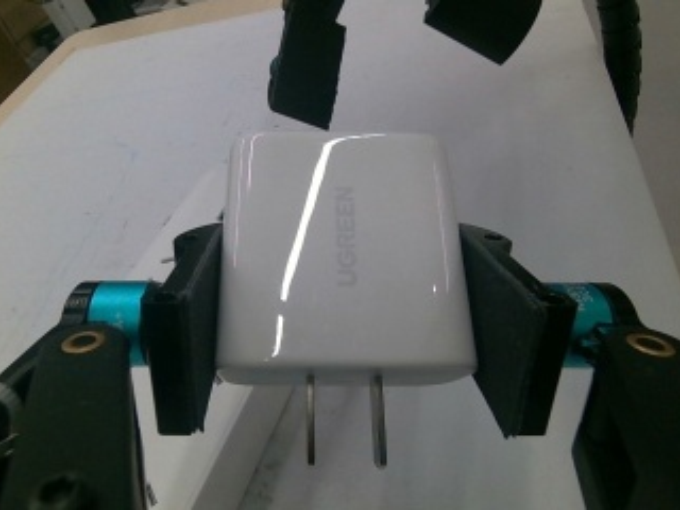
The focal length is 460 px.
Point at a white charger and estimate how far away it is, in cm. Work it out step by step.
Position in the image: (347, 313)
Edges: (223, 295), (467, 301)
Span in the image = sqrt((467 - 223)**2 + (301 - 295)**2) = 244 px
True span ~ 4.2 cm
Depth = focal length * true span / span in the image = 460 * 4.2 / 244 = 7.9 cm
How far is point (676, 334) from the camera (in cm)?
16.1
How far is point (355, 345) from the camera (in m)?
0.074
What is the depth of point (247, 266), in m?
0.080
